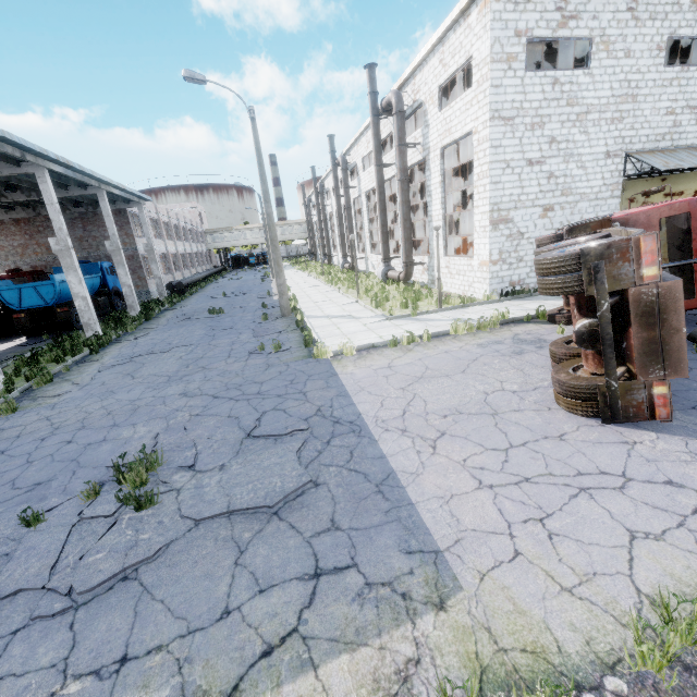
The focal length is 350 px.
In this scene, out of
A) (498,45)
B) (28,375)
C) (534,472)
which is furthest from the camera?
(498,45)

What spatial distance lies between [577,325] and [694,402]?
249 cm

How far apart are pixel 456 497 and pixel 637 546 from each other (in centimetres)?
177

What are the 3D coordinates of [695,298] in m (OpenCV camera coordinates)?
(9.00, -1.29, 9.04)

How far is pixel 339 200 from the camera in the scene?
35.2m

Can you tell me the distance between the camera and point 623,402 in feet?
17.5

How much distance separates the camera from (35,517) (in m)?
4.70

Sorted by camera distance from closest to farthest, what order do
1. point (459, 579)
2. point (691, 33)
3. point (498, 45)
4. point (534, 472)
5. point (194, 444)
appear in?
point (459, 579)
point (534, 472)
point (194, 444)
point (498, 45)
point (691, 33)

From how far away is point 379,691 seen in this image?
2.61 meters

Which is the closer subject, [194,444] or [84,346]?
[194,444]

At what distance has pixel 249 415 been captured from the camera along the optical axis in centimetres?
715

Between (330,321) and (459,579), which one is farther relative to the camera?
(330,321)

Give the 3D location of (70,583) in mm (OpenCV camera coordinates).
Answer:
(-3019, 2546, 3781)

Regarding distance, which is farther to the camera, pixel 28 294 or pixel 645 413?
pixel 28 294

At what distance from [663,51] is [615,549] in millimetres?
20121

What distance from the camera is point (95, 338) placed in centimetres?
1575

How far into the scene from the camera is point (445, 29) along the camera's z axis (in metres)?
14.4

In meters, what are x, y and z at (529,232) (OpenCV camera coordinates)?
(7.69, -4.92, 14.78)

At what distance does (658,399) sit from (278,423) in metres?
6.17

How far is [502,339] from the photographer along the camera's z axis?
10039mm

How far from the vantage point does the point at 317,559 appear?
12.3 ft

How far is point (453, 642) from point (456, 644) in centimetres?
3

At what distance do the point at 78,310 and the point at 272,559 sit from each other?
60.7ft
